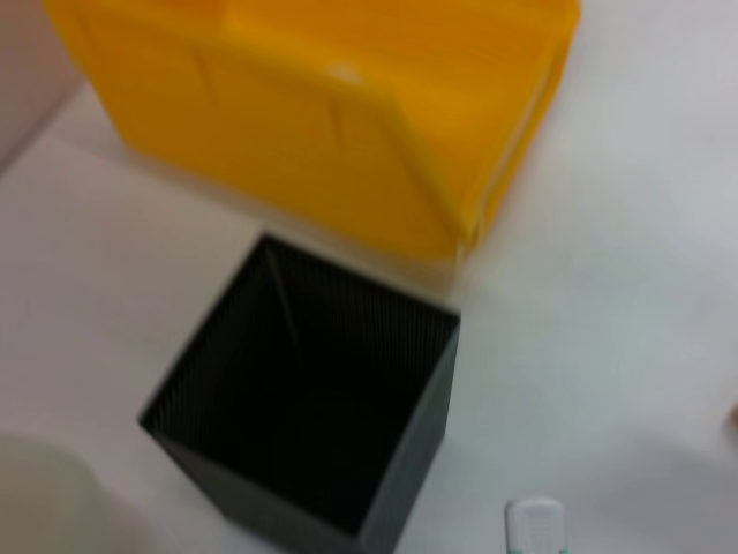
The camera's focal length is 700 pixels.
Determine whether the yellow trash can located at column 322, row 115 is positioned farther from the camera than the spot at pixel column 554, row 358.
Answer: no
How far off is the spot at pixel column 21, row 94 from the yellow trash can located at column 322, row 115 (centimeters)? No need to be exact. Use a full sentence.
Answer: Measured in 3D, the distance from the yellow trash can located at column 322, row 115 to the spot at pixel column 21, row 94 is 21 centimeters.
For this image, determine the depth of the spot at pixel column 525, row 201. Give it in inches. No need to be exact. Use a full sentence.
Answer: Relative to the camera, the spot at pixel column 525, row 201 sits at a depth of 14 inches.
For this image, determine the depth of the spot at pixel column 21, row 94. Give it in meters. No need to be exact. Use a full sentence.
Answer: The spot at pixel column 21, row 94 sits 0.39 meters from the camera.
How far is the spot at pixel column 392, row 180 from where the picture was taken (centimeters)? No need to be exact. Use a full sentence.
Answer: The spot at pixel column 392, row 180 has a depth from the camera of 29 centimeters.
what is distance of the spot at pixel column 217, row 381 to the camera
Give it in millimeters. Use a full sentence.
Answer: Along the camera's viewing axis, the spot at pixel column 217, row 381 is 241 millimeters out.
